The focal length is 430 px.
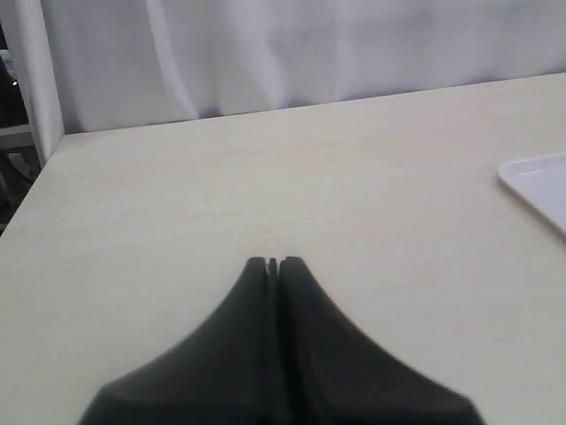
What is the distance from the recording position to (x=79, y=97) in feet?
2.10

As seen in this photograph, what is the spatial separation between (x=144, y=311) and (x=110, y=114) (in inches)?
15.54

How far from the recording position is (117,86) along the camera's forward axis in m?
0.63

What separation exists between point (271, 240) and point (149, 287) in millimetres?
119

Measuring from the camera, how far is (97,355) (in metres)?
0.33

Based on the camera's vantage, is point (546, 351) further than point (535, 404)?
Yes

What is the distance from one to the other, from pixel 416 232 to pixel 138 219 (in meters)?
0.29

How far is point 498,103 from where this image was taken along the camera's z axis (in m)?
0.63

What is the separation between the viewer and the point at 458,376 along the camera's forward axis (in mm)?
290

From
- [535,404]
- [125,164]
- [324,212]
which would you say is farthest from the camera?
[125,164]

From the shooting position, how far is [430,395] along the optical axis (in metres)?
0.06

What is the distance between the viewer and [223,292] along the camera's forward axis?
0.37 metres

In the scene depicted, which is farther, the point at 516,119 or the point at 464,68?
the point at 464,68

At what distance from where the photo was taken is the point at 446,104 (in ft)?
2.12

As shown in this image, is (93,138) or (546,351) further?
(93,138)

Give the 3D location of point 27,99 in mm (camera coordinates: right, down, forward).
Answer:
(-349, -128, 607)

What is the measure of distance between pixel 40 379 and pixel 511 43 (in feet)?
2.42

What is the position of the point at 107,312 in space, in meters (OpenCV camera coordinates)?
(-0.144, 0.099, 0.362)

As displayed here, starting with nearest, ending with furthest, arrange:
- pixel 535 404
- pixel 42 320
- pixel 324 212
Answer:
pixel 535 404
pixel 42 320
pixel 324 212

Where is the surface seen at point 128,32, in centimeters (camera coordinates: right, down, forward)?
(-20.6, -21.6, 59.2)

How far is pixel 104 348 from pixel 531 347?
308 millimetres

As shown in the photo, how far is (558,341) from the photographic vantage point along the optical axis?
0.31 m

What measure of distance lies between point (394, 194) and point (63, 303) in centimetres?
33.5
